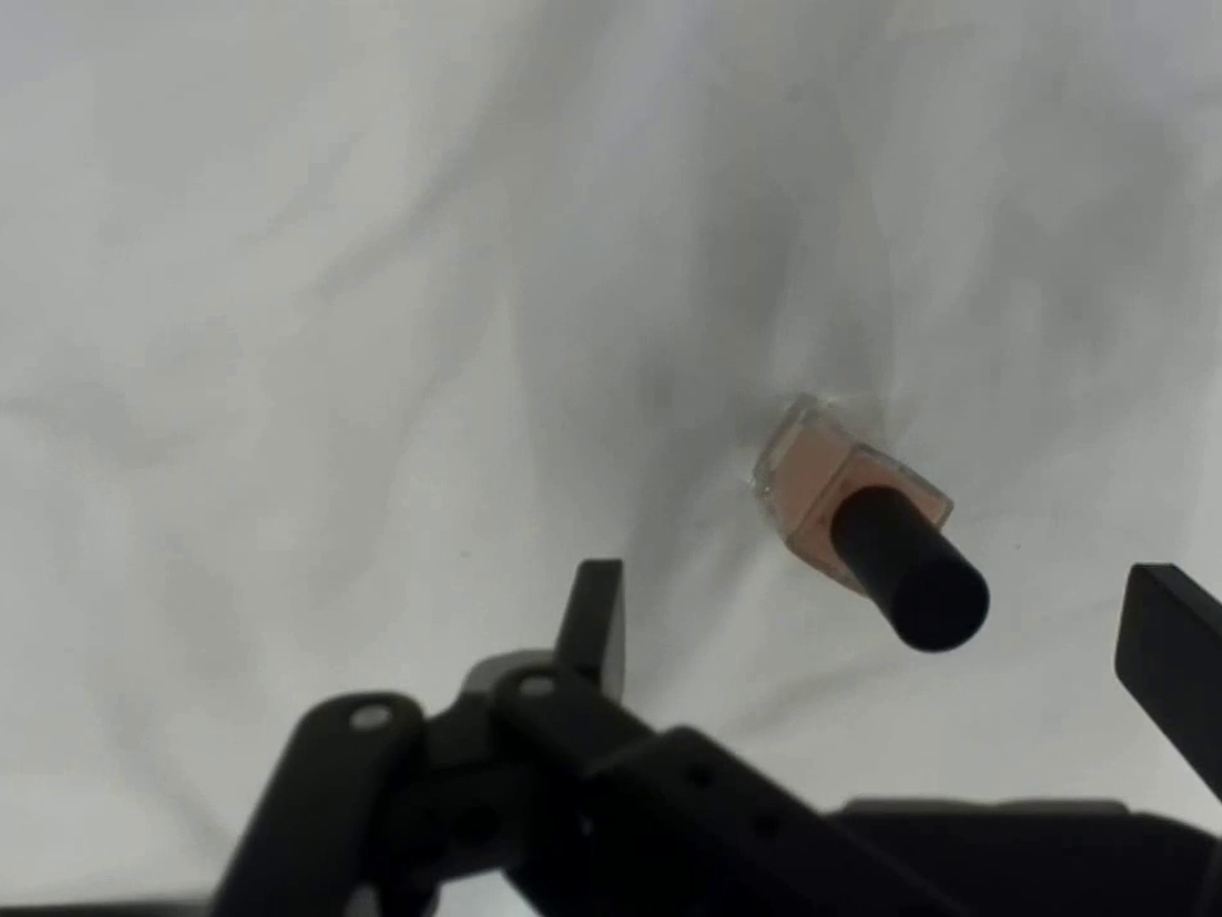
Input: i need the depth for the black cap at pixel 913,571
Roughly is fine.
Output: It's about 16 centimeters away.
